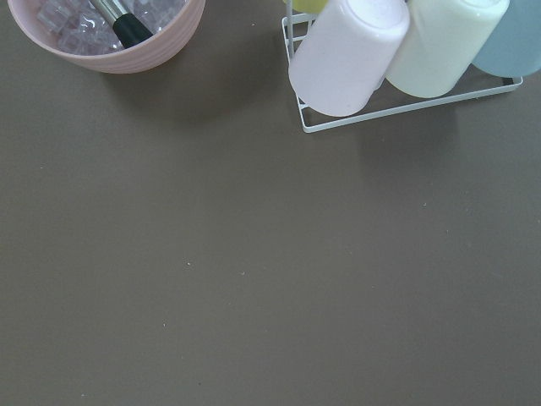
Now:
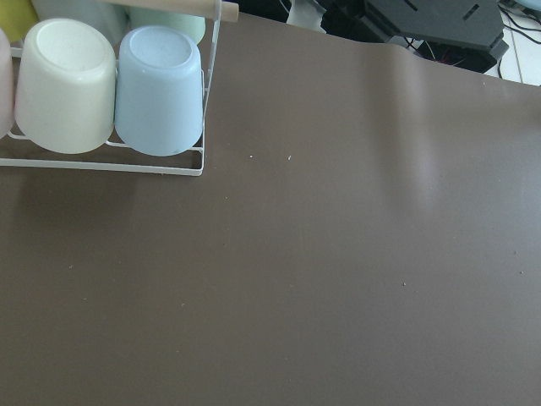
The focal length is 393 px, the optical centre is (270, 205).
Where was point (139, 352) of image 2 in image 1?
[511, 270]
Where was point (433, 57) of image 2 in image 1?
out of view
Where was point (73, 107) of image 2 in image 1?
[470, 46]
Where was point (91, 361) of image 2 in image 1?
[471, 284]
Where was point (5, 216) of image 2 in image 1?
[353, 171]
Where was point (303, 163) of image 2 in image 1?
out of view
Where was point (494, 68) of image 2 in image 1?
out of view
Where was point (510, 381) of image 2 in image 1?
out of view
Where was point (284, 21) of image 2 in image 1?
out of view
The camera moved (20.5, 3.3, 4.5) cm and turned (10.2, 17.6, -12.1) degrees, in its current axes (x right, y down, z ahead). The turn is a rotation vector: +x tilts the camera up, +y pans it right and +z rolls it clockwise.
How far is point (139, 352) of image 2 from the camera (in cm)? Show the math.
Same point in image 1: (511, 270)
Lens distortion: small
With the camera's turn undone = (511, 270) rotated by (-10.2, -17.6, 12.1) degrees = (352, 367)
Parallax in x = 352 - 139 = 213 px
Pixels from centre = 352 - 270 = 82 px
Depth = (focal length * move right - pixels from centre * move ahead) / parallax = (393 * 20.5 - 82 * 4.5) / 213 = (8056.5 - 369) / 213 = 7687.5 / 213 = 36.1 cm
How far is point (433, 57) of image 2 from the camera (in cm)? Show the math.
Same point in image 1: out of view, so can't triangulate
Depth by eye ≈ 67.8 cm
